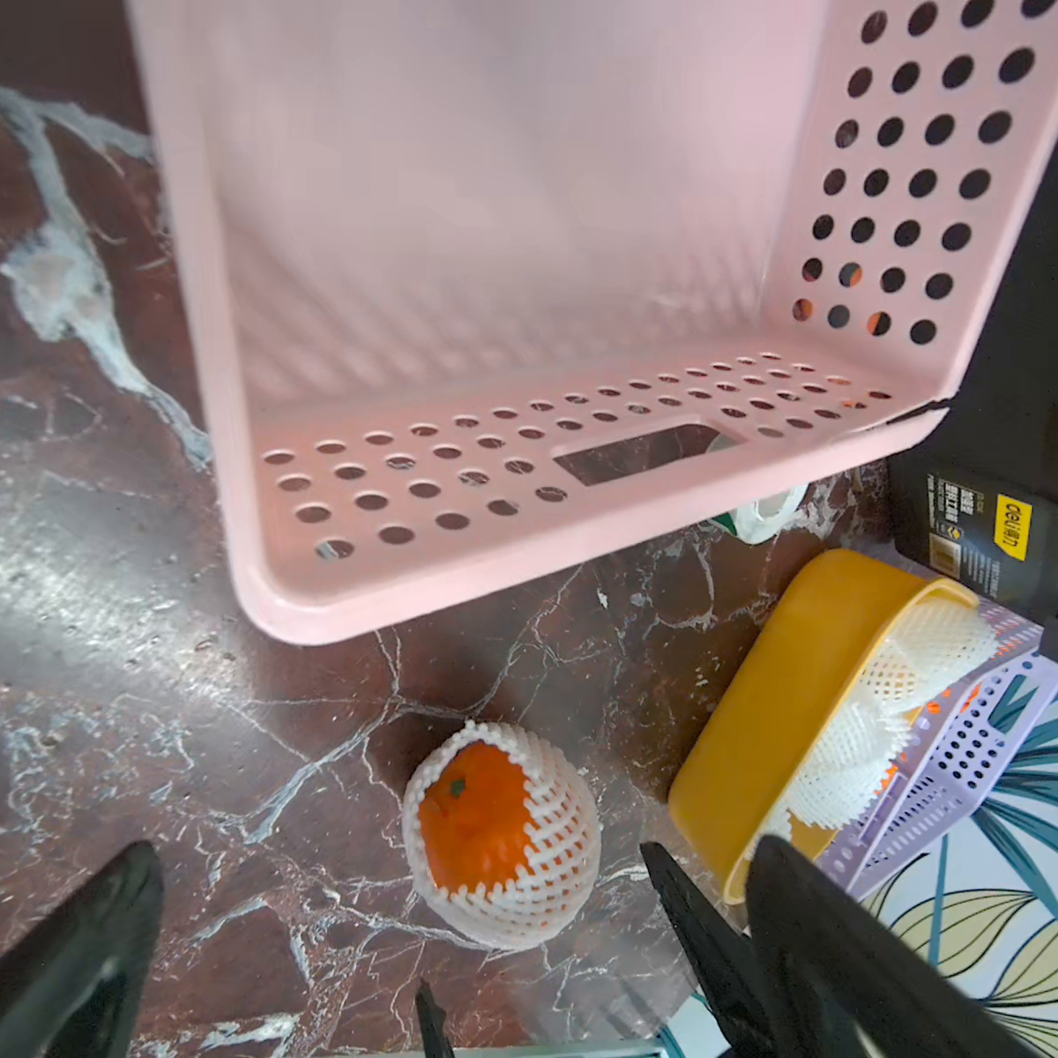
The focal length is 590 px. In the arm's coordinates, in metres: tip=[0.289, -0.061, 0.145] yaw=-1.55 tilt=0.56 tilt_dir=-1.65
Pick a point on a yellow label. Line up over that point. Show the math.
Yellow label: pixel (1011, 536)
Going straight down, the gripper lands at: (242, 518)
Error right in the image ≈ 0.406 m
Error up in the image ≈ -0.087 m
Image right, in the arm's axes = (cos(yaw), sin(yaw)) = (cos(-1.55), sin(-1.55)) = (0.021, -1.000)
Image up, in the arm's axes = (-sin(yaw), cos(yaw)) = (1.000, 0.021)
Move = error right · image right + error up · image up = 0.406 · (0.021, -1.000) + (-0.087) · (1.000, 0.021) = (-0.078, -0.408) m
Goal = tip + move = (0.289, -0.061) + (-0.078, -0.408) = (0.211, -0.469) m
Length of the move = √((-0.078)² + (-0.408)²) = 0.415 m
Lined up already (within 0.02 m)? 0.415 ≥ 0.02, so no
